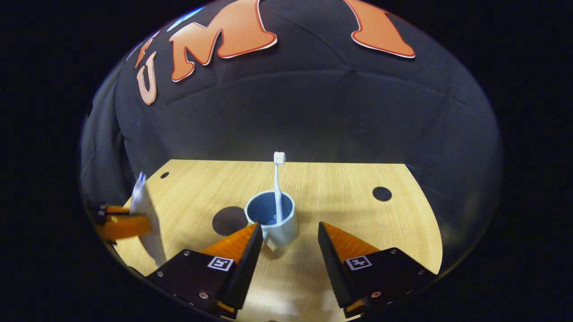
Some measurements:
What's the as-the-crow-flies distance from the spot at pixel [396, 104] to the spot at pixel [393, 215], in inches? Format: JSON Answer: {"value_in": 11.5}
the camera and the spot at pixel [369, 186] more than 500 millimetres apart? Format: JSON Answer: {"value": false}
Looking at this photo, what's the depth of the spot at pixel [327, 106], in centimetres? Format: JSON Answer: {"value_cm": 29.9}
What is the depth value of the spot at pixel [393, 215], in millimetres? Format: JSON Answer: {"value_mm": 228}
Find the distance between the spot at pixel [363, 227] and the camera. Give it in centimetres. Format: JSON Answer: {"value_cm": 22.5}
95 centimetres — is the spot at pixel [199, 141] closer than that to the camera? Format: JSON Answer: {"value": true}
